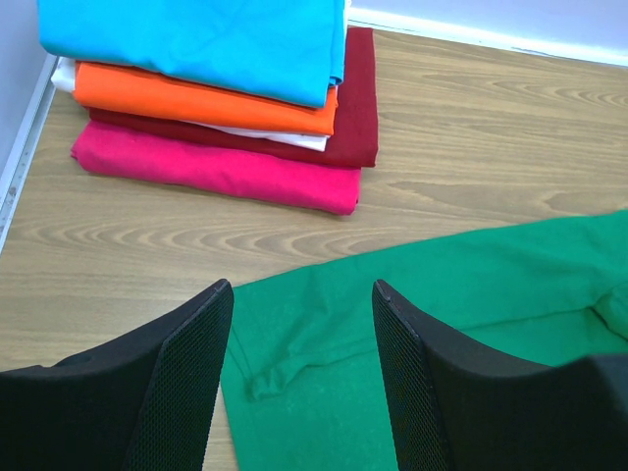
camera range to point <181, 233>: 36.4 cm
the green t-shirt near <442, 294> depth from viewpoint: 37.7 cm
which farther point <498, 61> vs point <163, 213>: point <498, 61>
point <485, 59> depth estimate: 51.4 cm
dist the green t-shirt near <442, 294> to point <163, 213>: 28.2 cm
